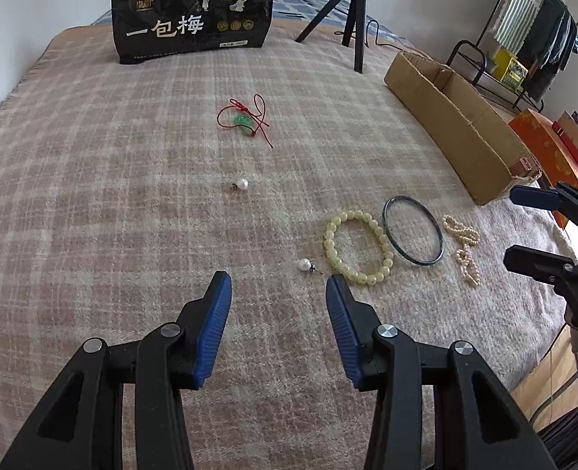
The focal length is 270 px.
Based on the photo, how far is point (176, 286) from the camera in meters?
0.156

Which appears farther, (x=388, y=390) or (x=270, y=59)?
(x=270, y=59)

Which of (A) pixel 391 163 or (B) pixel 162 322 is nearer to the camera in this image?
(B) pixel 162 322

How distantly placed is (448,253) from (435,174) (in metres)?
0.101

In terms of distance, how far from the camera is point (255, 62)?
312 mm

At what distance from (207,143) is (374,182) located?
15.6 cm

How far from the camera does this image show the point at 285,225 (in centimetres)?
19.5

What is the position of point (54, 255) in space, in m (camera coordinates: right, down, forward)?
(-0.167, 0.019, 0.137)

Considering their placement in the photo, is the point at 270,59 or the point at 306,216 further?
the point at 270,59

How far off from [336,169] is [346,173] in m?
0.010

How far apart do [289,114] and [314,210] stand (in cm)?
12.1

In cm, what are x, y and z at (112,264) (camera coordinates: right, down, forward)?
(-11.7, 2.2, 14.9)

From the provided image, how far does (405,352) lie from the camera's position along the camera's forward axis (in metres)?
0.069

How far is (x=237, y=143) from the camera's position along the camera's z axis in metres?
0.224

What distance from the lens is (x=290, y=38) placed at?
1.295 feet

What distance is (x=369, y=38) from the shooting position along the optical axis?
0.512m

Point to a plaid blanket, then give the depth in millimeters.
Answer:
[103,198], 167 millimeters

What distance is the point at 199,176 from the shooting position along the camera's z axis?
198mm
